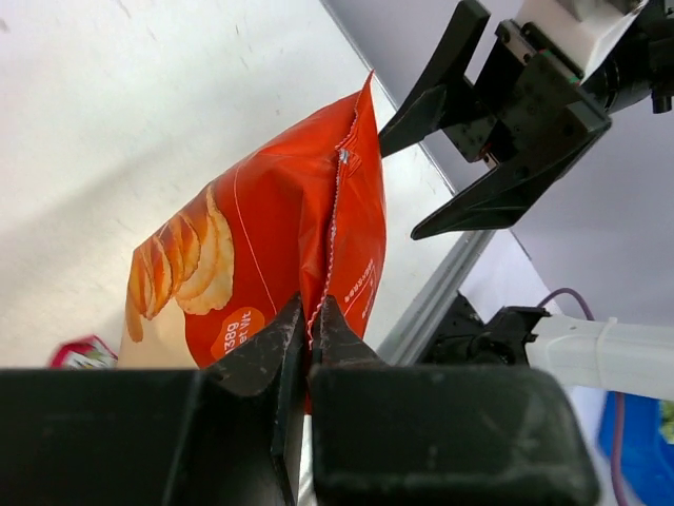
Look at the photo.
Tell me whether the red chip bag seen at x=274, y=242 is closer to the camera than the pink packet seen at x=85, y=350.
yes
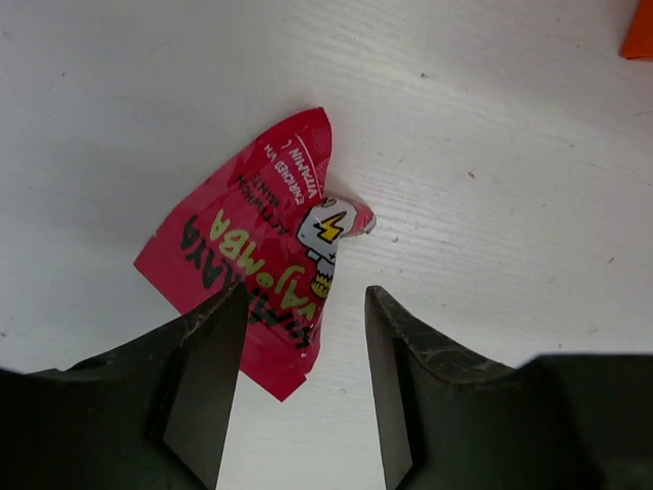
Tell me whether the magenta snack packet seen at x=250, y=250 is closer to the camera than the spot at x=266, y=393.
yes
